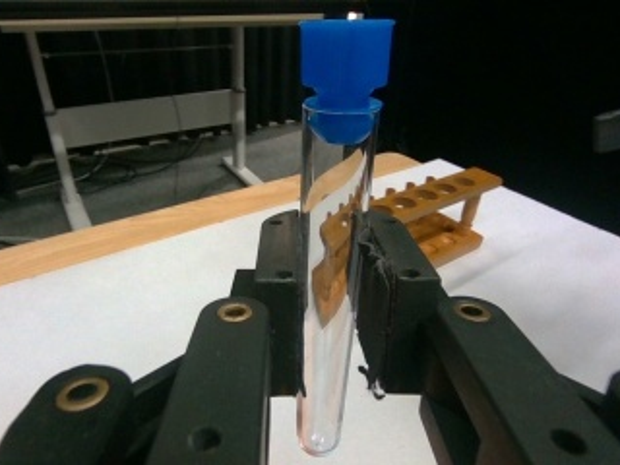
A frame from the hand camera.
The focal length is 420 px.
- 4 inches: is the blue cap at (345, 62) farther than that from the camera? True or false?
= False.
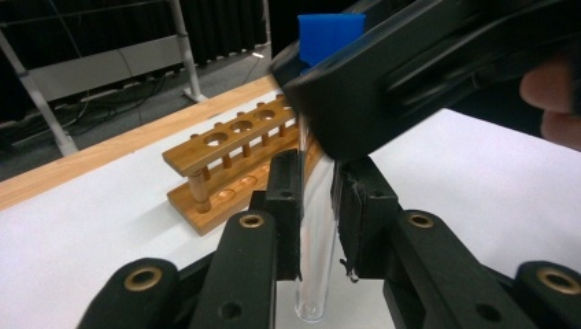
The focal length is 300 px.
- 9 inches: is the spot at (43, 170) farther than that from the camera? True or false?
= True.
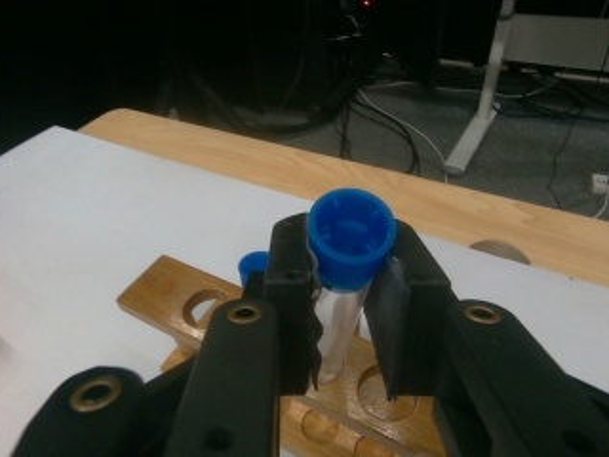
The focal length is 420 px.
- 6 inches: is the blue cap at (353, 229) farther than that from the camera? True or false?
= False.
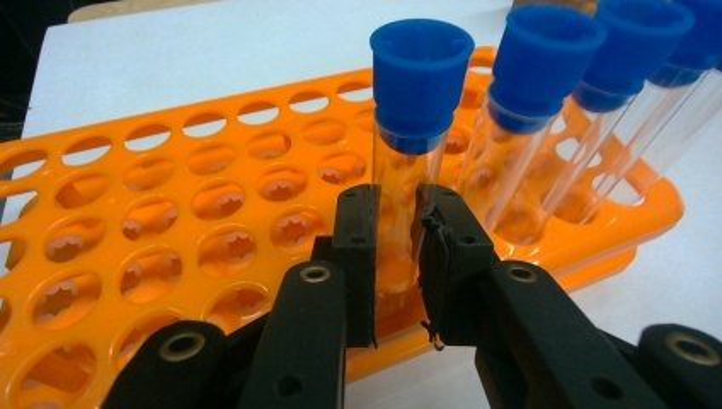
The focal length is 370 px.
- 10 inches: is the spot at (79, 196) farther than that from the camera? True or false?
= False.
